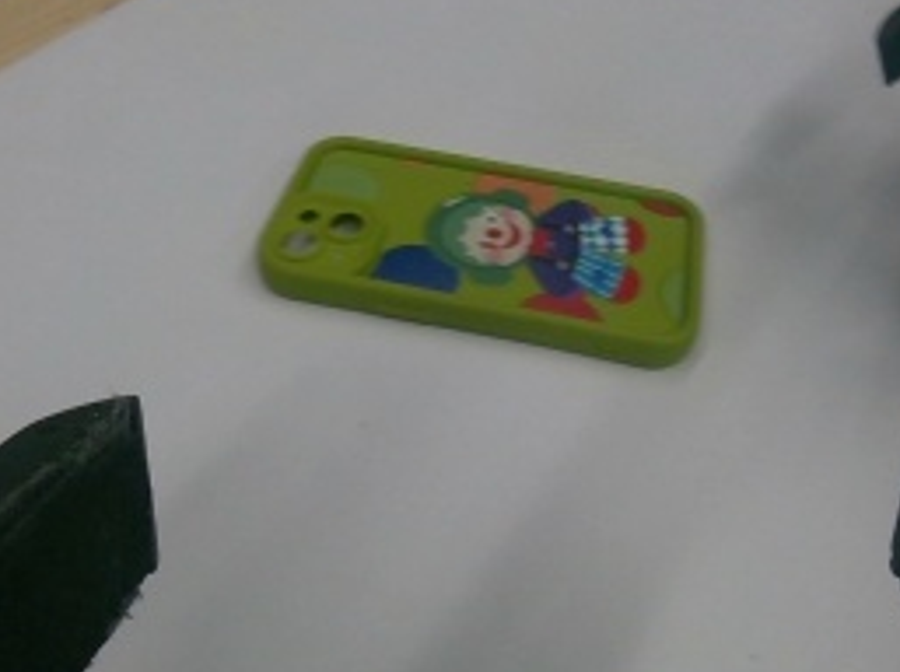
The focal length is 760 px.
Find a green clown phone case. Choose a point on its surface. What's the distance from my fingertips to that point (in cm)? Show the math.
Where the fingertips would meet: pixel (524, 418), depth ≈ 11.2 cm
Green clown phone case: pixel (435, 239), depth ≈ 26.2 cm
Ahead = object depth - fingertip depth = 26.2 - 11.2 = 15.0 cm
Right of the fingertips ≈ -1.6 cm
Down from the fingertips ≈ -5.3 cm
Total distance = √(ahead² + right² + down²) = √(15.0² + (-1.6)² + (-5.3)²) = 16.0 cm
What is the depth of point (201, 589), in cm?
19.8
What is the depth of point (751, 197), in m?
0.30
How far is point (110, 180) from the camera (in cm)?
29.0
